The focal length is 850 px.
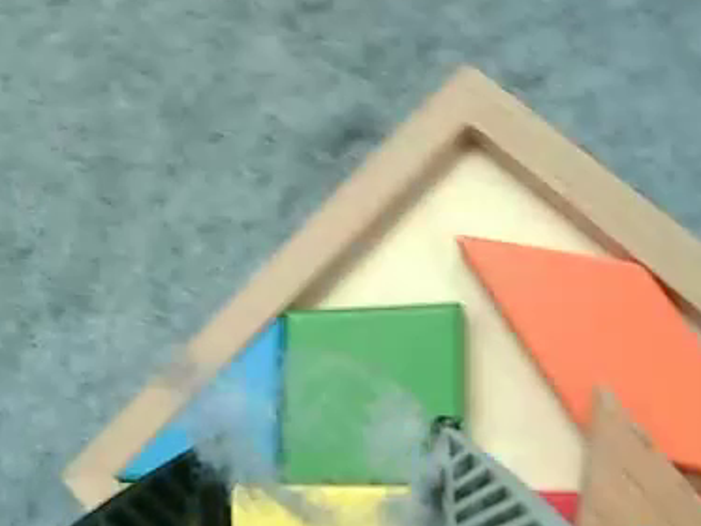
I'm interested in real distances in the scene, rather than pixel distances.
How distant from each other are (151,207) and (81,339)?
34 millimetres

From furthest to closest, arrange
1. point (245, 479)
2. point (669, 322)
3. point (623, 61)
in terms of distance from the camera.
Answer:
point (623, 61), point (669, 322), point (245, 479)

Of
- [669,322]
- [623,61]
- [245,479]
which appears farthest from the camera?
[623,61]

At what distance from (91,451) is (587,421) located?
9.9 centimetres

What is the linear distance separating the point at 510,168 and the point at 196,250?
0.227ft

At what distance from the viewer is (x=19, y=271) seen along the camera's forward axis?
0.195 meters

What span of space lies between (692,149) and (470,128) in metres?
0.042

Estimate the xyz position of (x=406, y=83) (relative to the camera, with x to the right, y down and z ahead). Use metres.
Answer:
(0.012, -0.039, 0.191)

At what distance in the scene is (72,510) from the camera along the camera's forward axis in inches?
7.02

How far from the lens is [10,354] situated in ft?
0.625

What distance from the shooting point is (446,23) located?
0.633 feet

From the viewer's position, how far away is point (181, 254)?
189 millimetres

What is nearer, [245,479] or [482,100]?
[245,479]

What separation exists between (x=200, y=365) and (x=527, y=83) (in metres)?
0.090

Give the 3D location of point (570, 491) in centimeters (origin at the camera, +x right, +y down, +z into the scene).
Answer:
(4.0, 4.1, 15.6)

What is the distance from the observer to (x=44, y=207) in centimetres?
19.9

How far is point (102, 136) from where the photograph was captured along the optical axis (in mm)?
201

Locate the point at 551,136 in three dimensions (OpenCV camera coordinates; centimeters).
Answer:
(3.9, -2.4, 17.3)

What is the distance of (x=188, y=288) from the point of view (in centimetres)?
18.7

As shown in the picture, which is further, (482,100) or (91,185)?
(91,185)

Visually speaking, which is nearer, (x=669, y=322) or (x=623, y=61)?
(x=669, y=322)

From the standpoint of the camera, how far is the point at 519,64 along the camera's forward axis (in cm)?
18.7

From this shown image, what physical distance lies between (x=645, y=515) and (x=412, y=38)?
10.9 cm
